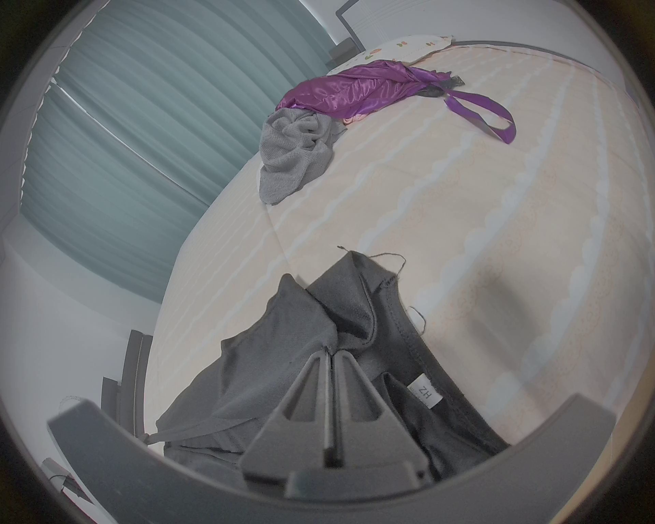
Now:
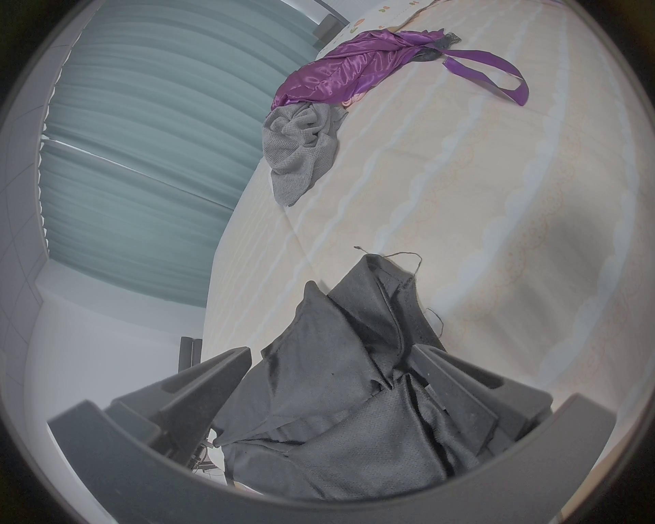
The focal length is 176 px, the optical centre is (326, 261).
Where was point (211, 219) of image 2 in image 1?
[182, 211]
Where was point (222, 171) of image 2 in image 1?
[207, 163]
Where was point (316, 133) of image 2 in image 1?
[315, 140]
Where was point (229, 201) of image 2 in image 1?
[206, 196]
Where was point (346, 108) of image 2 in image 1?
[346, 125]
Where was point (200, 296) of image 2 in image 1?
[158, 290]
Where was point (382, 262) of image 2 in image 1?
[366, 261]
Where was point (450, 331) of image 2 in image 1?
[432, 328]
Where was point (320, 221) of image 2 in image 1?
[304, 220]
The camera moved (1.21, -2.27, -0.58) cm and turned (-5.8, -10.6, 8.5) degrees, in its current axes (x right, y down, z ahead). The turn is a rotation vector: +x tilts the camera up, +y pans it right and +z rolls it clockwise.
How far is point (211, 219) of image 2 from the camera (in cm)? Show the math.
Match in image 1: (182, 211)
Lens distortion: too large to triangulate
Estimated depth ≈ 152.1 cm
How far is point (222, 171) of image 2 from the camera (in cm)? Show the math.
Match in image 1: (207, 163)
Lens distortion: too large to triangulate
Estimated depth ≈ 126.9 cm
